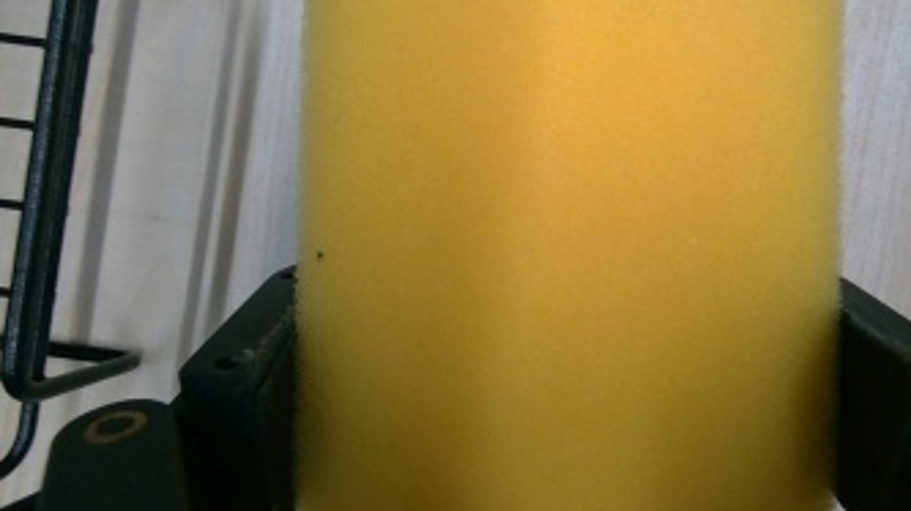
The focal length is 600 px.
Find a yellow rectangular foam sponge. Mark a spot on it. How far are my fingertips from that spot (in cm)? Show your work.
Where the fingertips would meet: pixel (548, 296), depth ~ 11.4 cm
Yellow rectangular foam sponge: pixel (567, 244), depth ~ 6.8 cm
Ahead = object depth - fingertip depth = 6.8 - 11.4 = -4.6 cm
Right of the fingertips ~ -0.2 cm
Down from the fingertips ~ -0.9 cm
Straight-line distance = sqrt(ahead**2 + right**2 + down**2) = sqrt((-4.6)**2 + (-0.2)**2 + (-0.9)**2) = 4.7 cm
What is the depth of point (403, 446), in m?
0.071
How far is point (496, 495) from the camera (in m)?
0.070
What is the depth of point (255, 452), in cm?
6.8
